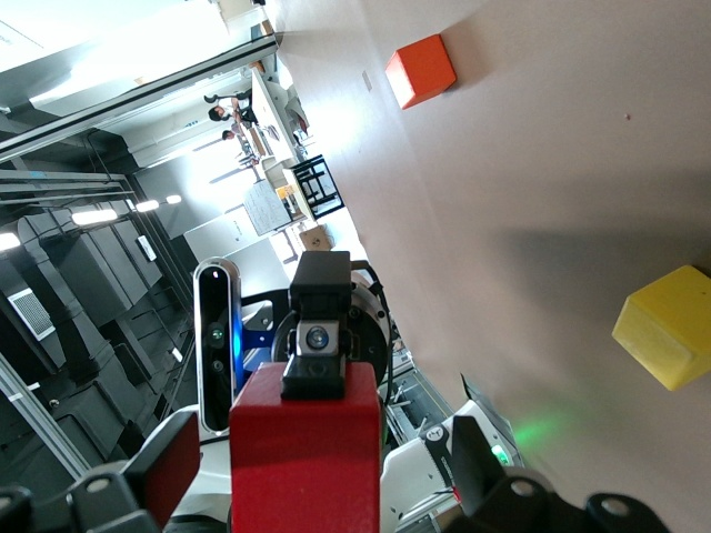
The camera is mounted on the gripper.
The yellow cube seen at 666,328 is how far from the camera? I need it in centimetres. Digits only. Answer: 24.7
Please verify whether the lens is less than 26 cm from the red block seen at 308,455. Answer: Yes
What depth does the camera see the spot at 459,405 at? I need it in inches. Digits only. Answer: 42.4
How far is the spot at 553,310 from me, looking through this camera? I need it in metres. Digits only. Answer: 0.447
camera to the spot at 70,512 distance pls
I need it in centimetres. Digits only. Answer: 9.8
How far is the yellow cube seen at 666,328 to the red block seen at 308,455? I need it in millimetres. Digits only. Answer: 216
